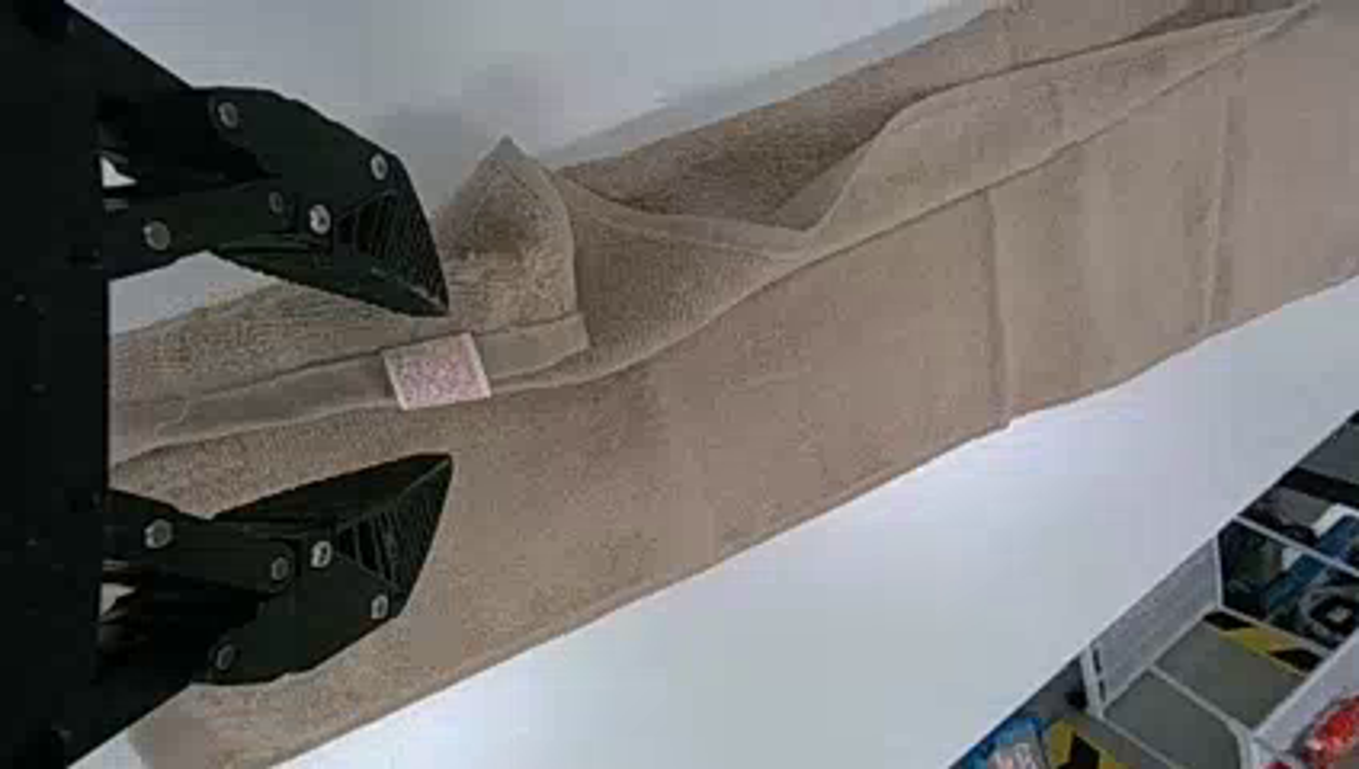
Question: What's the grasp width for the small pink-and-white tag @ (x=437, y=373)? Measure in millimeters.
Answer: Looks like 30 mm.

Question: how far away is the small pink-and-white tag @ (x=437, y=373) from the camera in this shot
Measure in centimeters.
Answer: I'd say 23.8 cm.

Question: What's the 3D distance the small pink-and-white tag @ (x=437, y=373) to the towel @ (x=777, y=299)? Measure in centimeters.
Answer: About 15.1 cm, straight-line.

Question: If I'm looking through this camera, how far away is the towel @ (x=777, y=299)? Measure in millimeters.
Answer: I'd say 314 mm.

